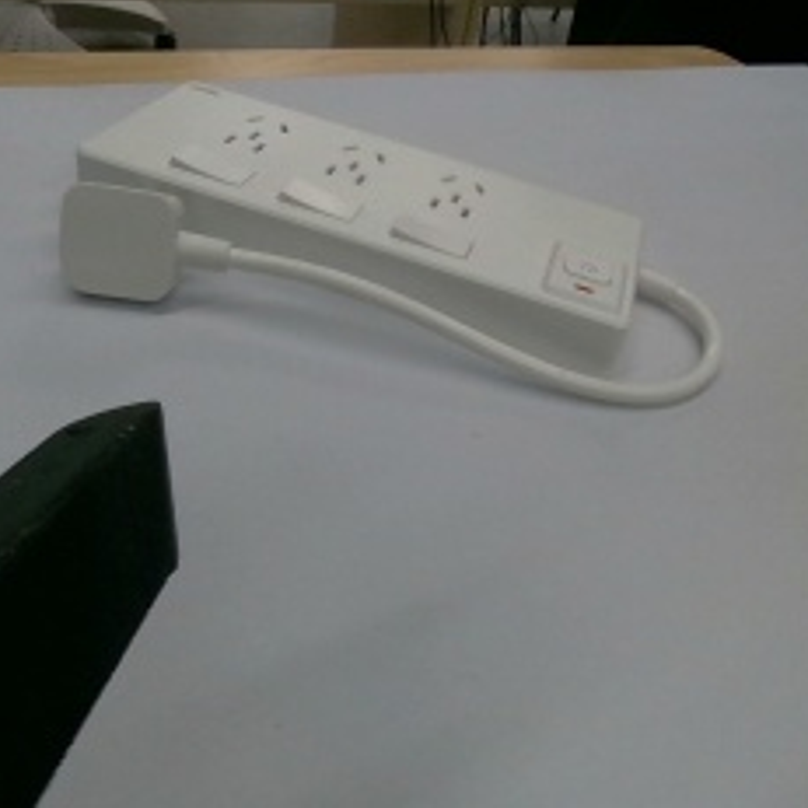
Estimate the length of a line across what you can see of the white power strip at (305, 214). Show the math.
True size ≈ 21.5 cm
Edges: (80, 177), (639, 269)
Apparent size = √((639 − 80)² + (269 − 177)²) = 567 px
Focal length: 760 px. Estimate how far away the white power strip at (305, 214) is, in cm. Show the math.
Distance from the camera = focal length × true size / apparent size = 760 × 21.5 / 567 = 28.8 cm
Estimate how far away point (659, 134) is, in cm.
46.7
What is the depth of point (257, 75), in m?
0.470
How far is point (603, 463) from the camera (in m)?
0.245
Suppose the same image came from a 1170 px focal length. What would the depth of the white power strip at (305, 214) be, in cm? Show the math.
Distance from the camera = focal length × true size / apparent size = 1170 × 21.5 / 567 = 44.4 cm
